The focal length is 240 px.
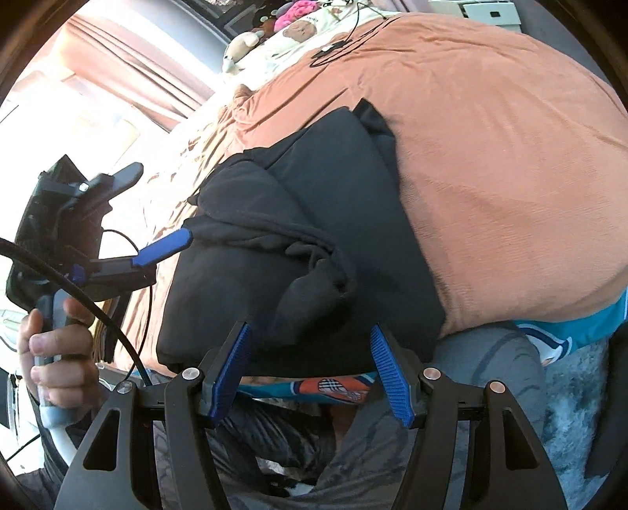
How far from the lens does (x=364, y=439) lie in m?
0.146

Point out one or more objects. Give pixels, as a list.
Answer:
- black cable [337,49]
- black garment [314,219]

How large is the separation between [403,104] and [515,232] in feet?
0.625

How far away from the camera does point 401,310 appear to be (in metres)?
0.125

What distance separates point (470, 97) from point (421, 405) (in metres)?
0.280

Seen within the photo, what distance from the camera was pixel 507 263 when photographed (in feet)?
0.378

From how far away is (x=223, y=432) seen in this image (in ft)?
1.008

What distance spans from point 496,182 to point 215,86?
1796 millimetres

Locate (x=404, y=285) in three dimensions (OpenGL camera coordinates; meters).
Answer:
(0.051, -0.011, -0.130)

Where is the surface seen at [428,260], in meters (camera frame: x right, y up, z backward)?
(0.075, 0.004, -0.146)

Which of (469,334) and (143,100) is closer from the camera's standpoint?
(469,334)

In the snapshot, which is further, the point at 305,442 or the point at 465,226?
the point at 305,442

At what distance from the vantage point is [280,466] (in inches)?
13.87

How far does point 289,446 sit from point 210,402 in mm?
422

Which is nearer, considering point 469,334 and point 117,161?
point 469,334

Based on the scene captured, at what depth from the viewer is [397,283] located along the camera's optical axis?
0.131 m

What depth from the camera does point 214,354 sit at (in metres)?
0.085

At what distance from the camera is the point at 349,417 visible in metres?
0.451
